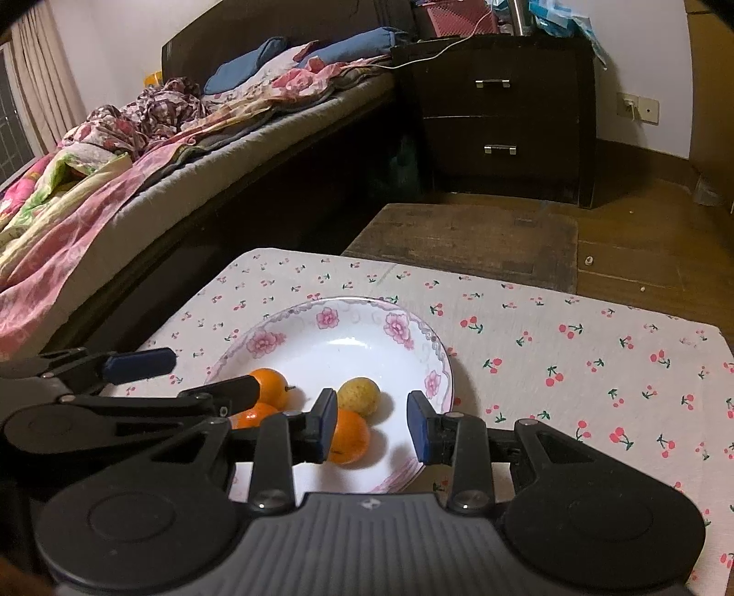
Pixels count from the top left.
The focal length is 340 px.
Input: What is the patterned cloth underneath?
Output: The plate with fruit on it
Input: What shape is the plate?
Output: The plate is round.
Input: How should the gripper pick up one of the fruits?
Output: Gently, around its sides, without squeezing hard
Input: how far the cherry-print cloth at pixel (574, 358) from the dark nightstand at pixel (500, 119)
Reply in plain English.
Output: Going straight from the cherry-print cloth at pixel (574, 358) to the dark nightstand at pixel (500, 119) covers 816 mm.
